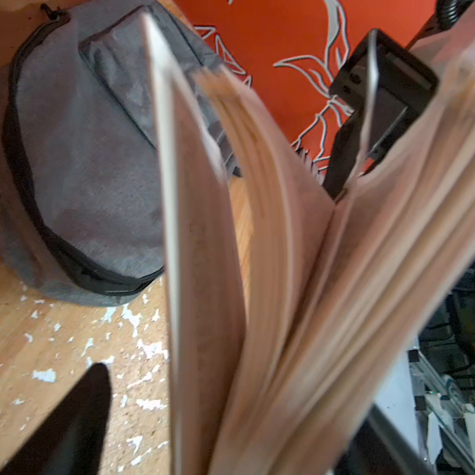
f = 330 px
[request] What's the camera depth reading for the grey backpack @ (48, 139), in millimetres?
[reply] Roughly 275 millimeters.
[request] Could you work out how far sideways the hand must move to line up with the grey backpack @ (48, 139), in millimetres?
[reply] Left by 134 millimeters.
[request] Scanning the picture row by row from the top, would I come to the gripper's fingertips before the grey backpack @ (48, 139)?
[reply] No.
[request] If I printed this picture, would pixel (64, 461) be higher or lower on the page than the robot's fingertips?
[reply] Lower.
